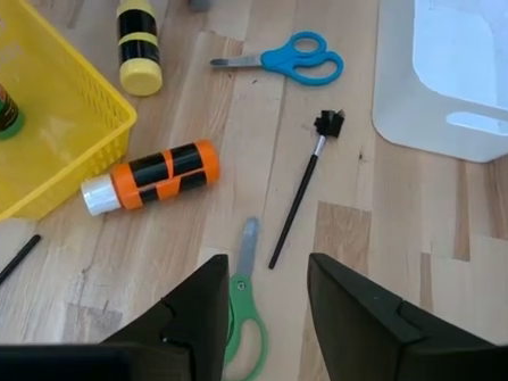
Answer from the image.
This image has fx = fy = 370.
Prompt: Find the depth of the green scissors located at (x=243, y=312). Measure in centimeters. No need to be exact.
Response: Approx. 27 centimeters

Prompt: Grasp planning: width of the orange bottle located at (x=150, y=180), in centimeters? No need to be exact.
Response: Approx. 3 centimeters

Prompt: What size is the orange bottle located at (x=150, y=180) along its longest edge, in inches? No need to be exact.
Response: Approx. 4 inches

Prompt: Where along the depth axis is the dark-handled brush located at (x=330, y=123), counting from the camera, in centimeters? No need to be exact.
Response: Approx. 33 centimeters

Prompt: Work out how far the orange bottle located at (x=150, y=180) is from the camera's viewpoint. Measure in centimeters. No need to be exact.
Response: Approx. 26 centimeters

